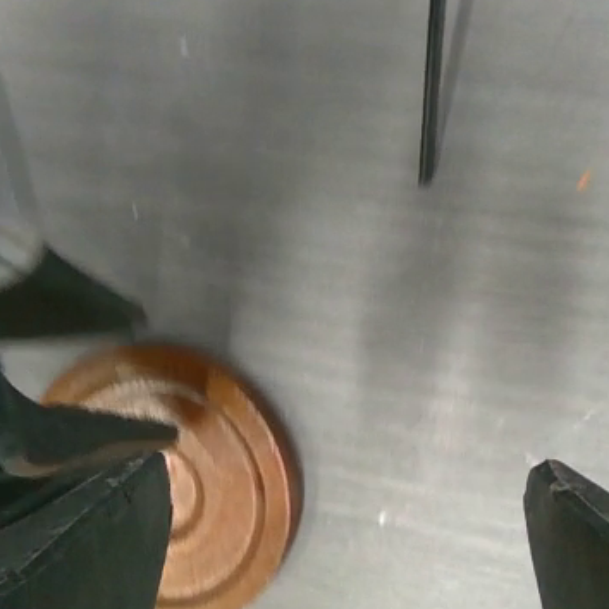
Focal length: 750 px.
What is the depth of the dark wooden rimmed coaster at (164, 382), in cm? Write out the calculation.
Real span ≈ 10.3 cm
Opposite edges: (130, 345), (253, 597)
Apparent span = sqrt((253 - 130)^2 + (597 - 345)^2) = 280 px
Depth = focal length * real span / apparent span = 750 * 10.3 / 280 = 27.6 cm
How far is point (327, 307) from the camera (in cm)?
25.8
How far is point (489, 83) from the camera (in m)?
0.23
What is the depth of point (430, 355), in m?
0.25
